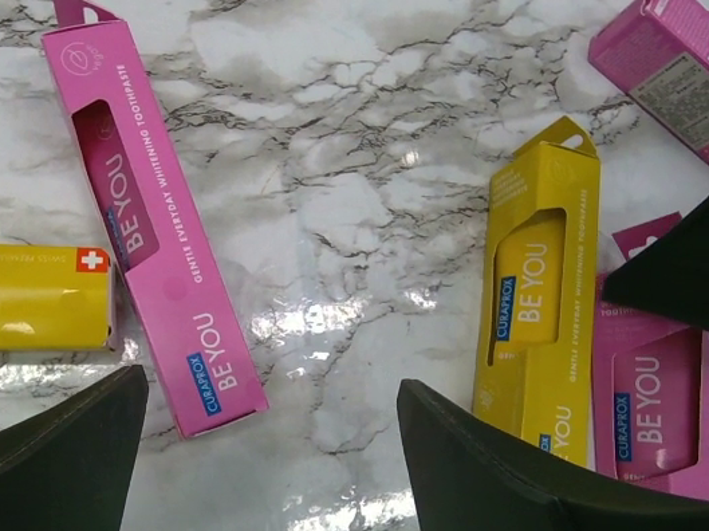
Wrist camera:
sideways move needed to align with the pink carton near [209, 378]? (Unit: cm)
2.1 left

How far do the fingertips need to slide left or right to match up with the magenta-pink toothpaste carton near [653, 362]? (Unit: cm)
17.4 right

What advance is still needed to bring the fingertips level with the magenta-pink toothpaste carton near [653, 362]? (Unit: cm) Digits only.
5.9

